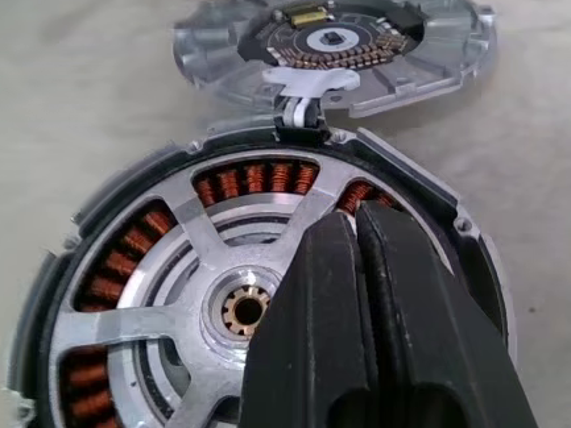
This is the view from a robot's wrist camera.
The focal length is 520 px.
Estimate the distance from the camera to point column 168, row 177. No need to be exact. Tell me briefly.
Depth: 13 cm.
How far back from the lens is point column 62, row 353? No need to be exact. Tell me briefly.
Somewhere near 11 cm.
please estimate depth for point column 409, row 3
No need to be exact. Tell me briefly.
Around 17 cm.
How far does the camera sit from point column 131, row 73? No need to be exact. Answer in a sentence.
I'd estimate 19 cm.
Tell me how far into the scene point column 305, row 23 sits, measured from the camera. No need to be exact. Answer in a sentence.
It's 18 cm away.
